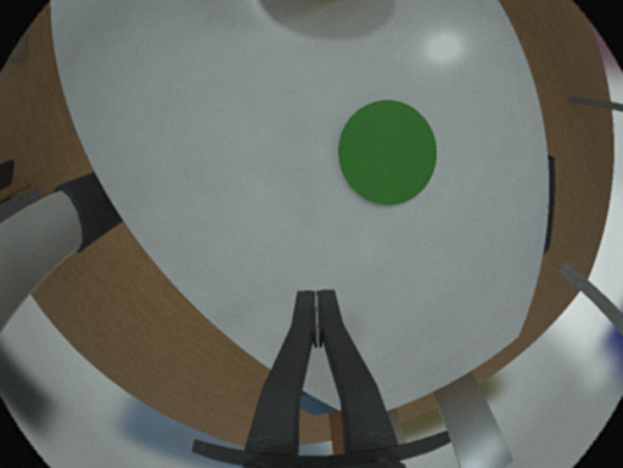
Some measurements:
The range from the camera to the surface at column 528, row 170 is seventeen centimetres.
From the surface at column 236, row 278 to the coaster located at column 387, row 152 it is eighteen centimetres.
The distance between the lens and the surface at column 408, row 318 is twenty-five centimetres.
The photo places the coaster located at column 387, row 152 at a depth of sixteen centimetres.
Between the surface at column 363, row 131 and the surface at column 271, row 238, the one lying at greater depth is the surface at column 271, row 238.
